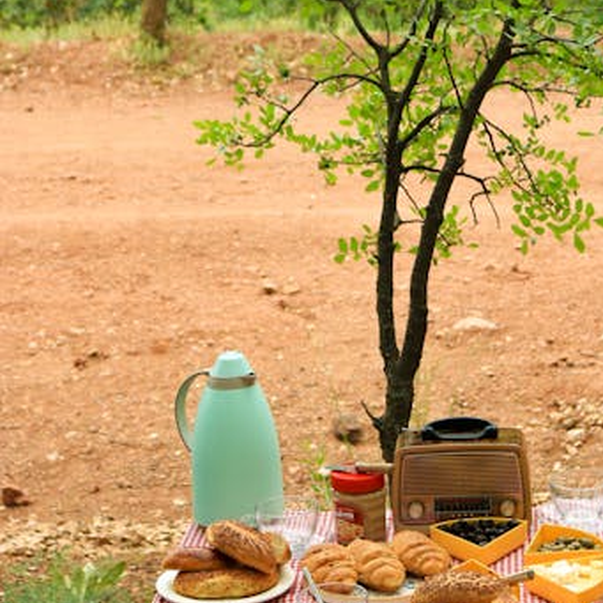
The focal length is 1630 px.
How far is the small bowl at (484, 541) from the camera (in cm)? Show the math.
Endpoints: (428, 535), (528, 535)
True span ~ 18.2 cm
Apparent span = 528 - 428 = 100 px
Depth = focal length * true span / apparent span = 1630 * 18.2 / 100 = 296.7 cm
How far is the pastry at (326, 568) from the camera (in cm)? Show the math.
Endpoints: (302, 568), (355, 568)
True span ~ 9.4 cm
Apparent span = 355 - 302 = 53 px
Depth = focal length * true span / apparent span = 1630 * 9.4 / 53 = 289.1 cm
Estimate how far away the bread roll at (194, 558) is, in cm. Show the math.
Endpoints: (163, 565), (233, 560)
True span ~ 12.2 cm
Apparent span = sqrt((233 - 163)**2 + (565 - 560)**2) = 70 px
Depth = focal length * true span / apparent span = 1630 * 12.2 / 70 = 284.1 cm
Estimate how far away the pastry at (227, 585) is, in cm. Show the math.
Endpoints: (172, 585), (280, 576)
True span ~ 18.7 cm
Apparent span = sqrt((280 - 172)**2 + (585 - 576)**2) = 108 px
Depth = focal length * true span / apparent span = 1630 * 18.7 / 108 = 282.2 cm
